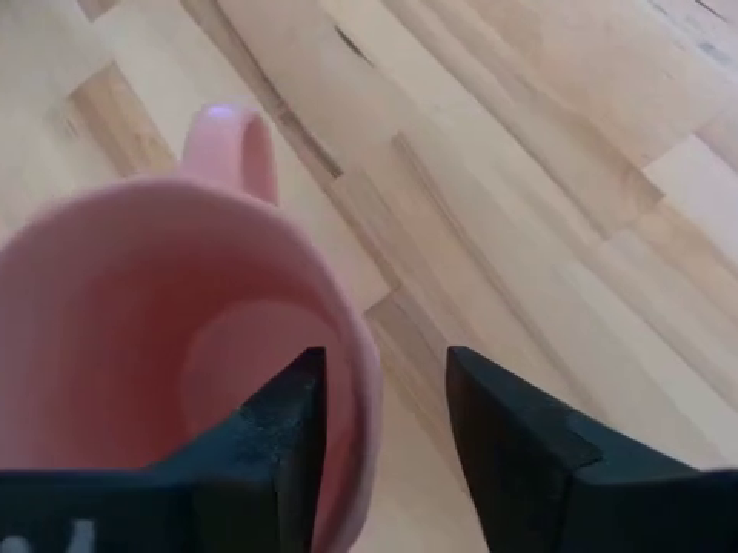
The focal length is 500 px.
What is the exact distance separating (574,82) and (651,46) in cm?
3.1

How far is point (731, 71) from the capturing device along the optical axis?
187 millimetres

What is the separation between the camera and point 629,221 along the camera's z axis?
0.180 metres

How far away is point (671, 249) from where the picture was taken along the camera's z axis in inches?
6.91

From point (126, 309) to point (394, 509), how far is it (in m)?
0.109

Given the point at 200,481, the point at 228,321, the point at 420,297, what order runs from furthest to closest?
1. the point at 420,297
2. the point at 228,321
3. the point at 200,481

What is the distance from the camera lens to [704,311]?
0.555ft

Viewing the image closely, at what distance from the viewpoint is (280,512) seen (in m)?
0.061

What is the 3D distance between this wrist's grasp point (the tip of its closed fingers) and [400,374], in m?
0.073

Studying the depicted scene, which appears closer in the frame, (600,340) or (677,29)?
(600,340)

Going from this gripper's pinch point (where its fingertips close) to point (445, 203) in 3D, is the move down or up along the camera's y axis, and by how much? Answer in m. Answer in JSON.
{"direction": "up", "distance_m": 0.047}

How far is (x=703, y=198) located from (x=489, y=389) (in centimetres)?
14.2

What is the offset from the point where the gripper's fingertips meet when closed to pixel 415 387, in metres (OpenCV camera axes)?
(0.011, 0.020, 0.069)

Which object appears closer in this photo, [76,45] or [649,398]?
[649,398]

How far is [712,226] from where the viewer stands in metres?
0.175

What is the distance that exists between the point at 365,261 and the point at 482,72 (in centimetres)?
9.1

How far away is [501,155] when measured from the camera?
0.637 feet

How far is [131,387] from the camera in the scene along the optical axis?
14.2 cm

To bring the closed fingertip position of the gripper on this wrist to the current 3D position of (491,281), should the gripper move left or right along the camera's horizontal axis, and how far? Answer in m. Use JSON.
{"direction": "right", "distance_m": 0.038}

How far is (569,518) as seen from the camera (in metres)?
0.061

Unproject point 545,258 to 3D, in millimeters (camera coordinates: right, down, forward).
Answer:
(63, -6, 182)

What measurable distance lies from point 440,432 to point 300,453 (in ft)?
0.363

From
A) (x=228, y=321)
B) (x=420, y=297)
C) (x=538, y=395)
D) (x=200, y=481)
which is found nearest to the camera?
(x=200, y=481)

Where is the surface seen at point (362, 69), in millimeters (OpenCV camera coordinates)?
(-3, -88, 213)

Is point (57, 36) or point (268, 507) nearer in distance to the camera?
point (268, 507)

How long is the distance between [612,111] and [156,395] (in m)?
0.190

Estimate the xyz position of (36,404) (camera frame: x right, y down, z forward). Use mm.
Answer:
(-78, 30, 112)
